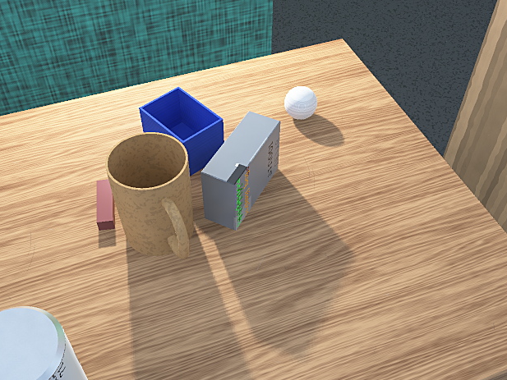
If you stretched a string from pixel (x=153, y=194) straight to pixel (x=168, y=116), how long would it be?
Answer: 20.3 cm
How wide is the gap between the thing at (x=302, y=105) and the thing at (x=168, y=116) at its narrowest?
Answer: 9.5 cm
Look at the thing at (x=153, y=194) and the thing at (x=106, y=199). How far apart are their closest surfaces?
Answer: 1.1 cm
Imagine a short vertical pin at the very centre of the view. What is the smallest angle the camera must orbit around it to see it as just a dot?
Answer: 43 deg
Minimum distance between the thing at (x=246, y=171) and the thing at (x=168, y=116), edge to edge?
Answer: 2.8 cm
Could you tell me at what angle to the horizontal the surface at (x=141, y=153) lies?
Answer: 90 deg
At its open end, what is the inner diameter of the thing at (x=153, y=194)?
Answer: 7.1 cm
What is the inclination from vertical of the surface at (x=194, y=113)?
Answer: 0 deg
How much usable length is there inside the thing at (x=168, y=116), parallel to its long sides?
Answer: 7.4 cm
